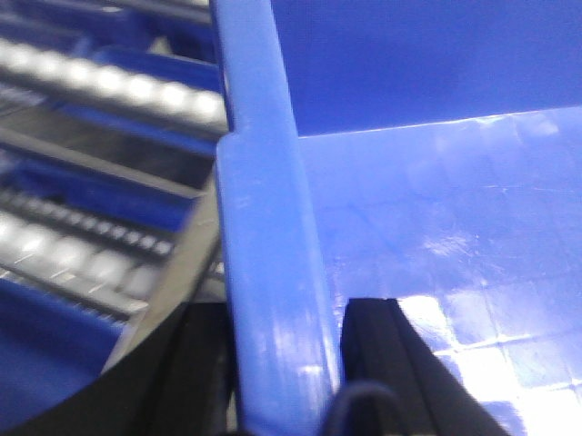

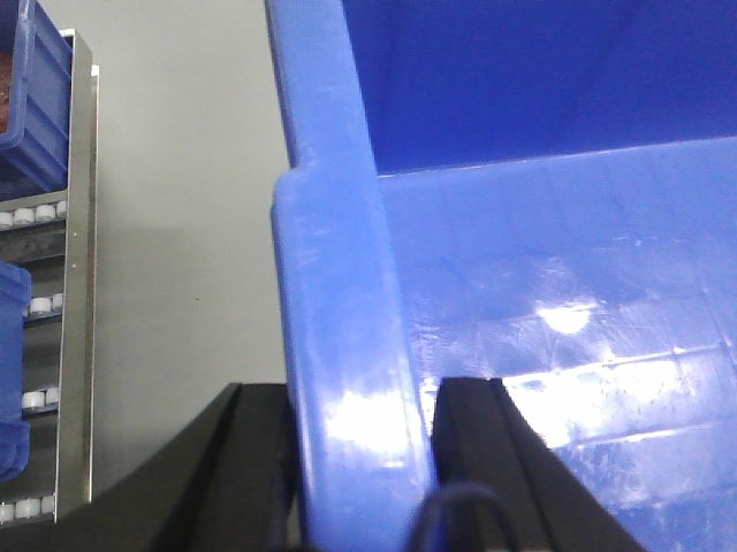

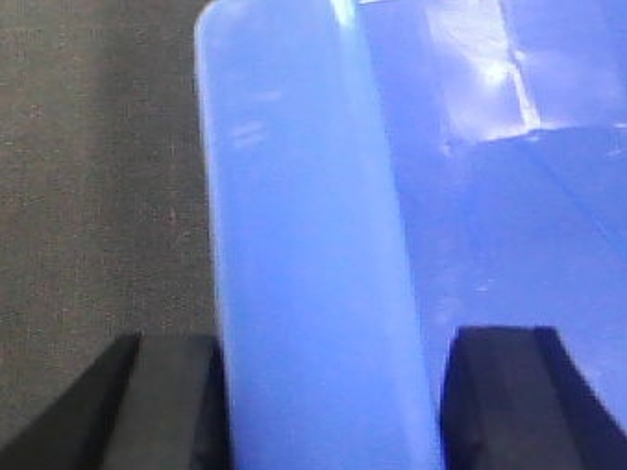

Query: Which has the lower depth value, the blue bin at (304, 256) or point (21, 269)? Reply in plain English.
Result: Pretty sure it's the blue bin at (304, 256).
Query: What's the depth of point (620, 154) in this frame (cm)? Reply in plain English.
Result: It's roughly 28.2 cm from the lens.
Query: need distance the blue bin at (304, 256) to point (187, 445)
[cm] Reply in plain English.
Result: Roughly 2.4 cm.
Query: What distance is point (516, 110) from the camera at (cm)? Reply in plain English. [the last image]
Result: Its depth is about 29.7 cm.
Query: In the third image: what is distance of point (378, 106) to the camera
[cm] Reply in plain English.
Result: Around 11.1 cm.
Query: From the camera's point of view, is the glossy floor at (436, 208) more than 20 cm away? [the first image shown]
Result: Yes
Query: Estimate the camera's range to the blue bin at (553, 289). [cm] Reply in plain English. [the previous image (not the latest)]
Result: It's about 28.9 cm away.
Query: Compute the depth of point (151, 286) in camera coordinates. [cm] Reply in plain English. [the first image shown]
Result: Depth: 36.6 cm.
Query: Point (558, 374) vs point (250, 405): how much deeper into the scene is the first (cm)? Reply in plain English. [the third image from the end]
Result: Point (558, 374) is 17.7 cm farther back.
